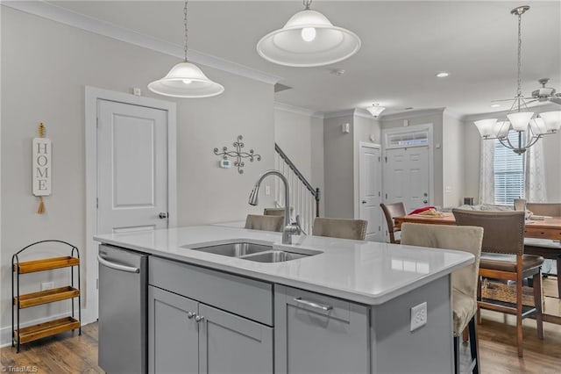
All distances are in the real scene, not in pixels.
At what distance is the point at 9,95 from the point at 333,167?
561cm

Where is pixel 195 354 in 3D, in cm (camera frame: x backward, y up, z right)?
(-167, -73, -37)

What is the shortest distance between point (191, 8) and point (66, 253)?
7.54ft

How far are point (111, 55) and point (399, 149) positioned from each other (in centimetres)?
594

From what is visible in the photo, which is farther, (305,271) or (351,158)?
(351,158)

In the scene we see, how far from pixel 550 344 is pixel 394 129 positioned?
560cm

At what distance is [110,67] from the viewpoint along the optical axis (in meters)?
3.48

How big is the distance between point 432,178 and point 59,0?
6556 mm

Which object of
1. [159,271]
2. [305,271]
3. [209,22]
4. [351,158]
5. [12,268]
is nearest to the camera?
[305,271]

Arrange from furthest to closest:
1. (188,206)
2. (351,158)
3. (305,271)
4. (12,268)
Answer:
(351,158) → (188,206) → (12,268) → (305,271)

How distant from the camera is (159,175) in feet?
12.6

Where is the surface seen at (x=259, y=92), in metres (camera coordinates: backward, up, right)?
(-4.92, 1.22, -0.28)

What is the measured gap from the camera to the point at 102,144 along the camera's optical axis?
3418mm

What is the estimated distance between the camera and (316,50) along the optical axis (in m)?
1.93

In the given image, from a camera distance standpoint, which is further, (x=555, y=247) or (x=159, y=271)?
(x=555, y=247)

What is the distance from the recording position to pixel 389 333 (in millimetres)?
1177

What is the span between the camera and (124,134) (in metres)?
3.58

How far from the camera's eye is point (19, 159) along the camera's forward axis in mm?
2936

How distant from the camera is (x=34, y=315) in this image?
3.03 metres

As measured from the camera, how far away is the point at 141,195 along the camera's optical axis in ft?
12.2

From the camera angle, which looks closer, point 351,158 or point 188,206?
point 188,206

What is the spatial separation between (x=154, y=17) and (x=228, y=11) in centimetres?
65

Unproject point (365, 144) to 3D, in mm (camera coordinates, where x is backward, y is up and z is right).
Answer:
(-7551, 847, 1703)
